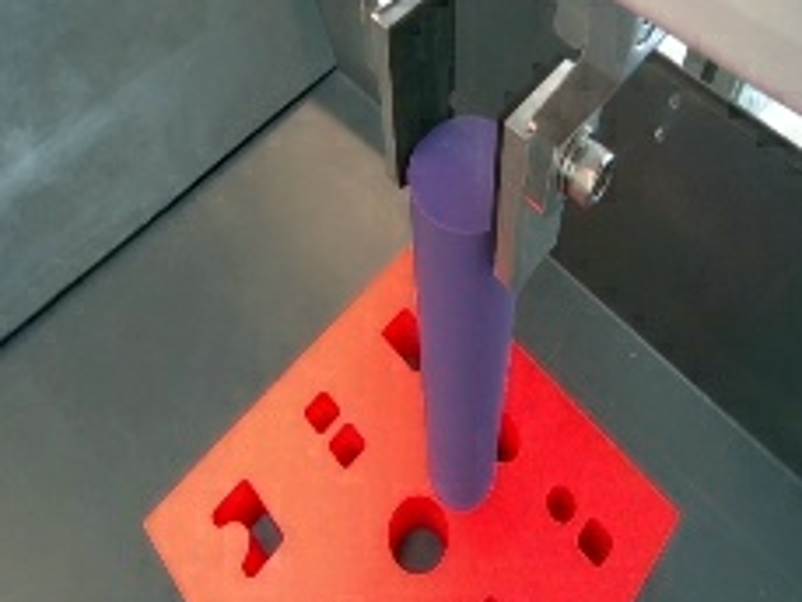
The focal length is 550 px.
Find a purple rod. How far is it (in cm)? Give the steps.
Location: (464, 309)
Endpoints: (421, 316), (512, 309)
Apparent span = sqrt((512 - 421)^2 + (316 - 309)^2) = 91 px
Actual span ≈ 2.9 cm
Depth = focal length * actual span / apparent span = 550 * 2.9 / 91 = 17.5 cm
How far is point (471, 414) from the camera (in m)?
0.211
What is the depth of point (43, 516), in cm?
37.7
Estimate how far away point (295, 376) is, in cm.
36.8
